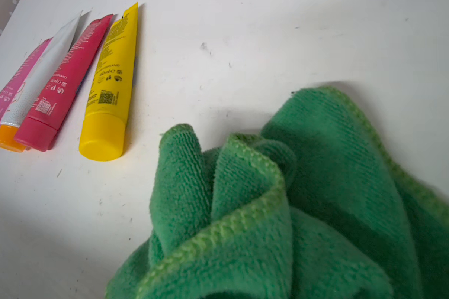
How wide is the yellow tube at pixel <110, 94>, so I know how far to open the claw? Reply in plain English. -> The estimated width of the yellow tube at pixel <110, 94> is 2.6 cm.
